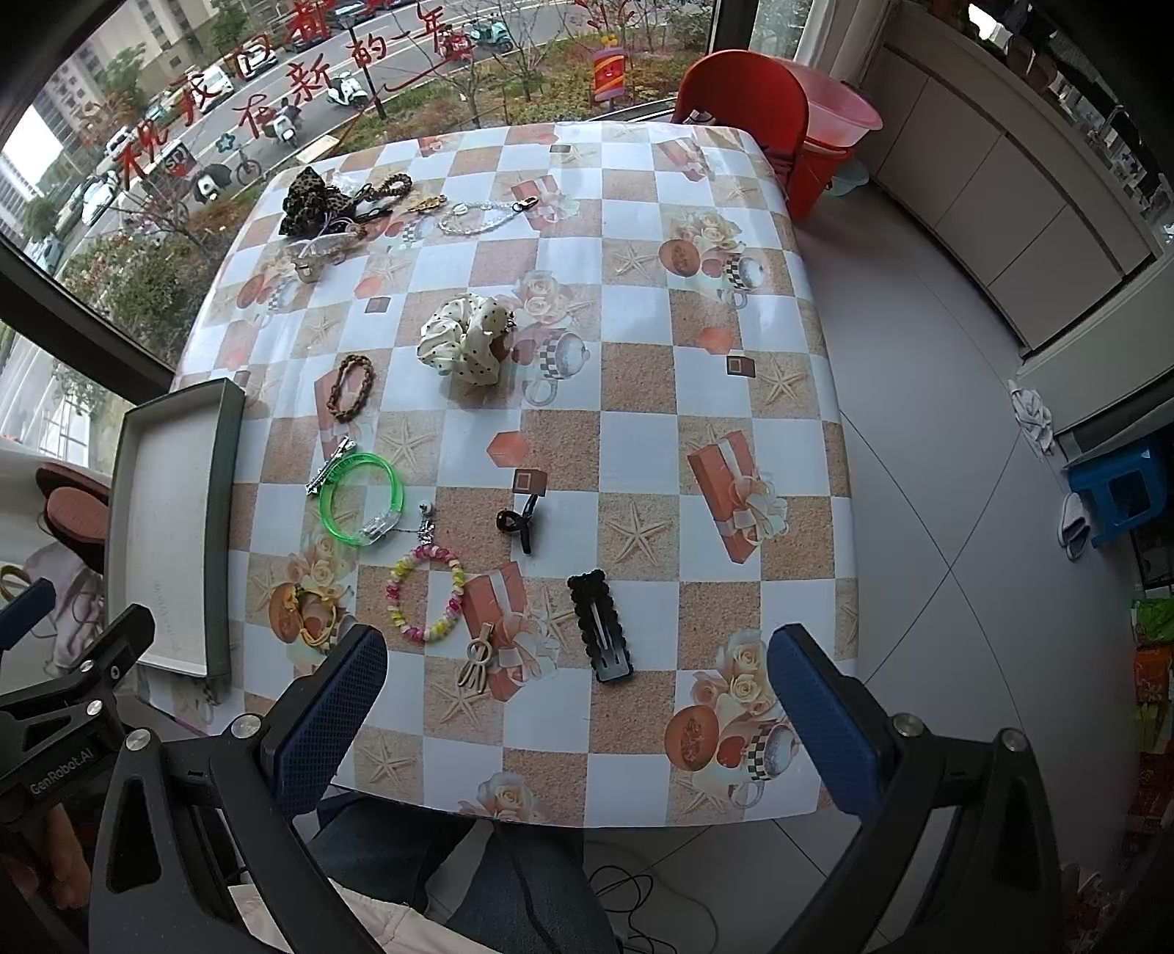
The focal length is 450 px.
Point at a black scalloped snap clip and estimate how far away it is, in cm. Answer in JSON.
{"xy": [601, 627], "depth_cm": 32.0}
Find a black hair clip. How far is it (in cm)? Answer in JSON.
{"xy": [511, 521], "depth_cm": 34.1}
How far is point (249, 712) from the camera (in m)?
0.308
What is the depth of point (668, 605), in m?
0.325
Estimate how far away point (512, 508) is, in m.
0.345
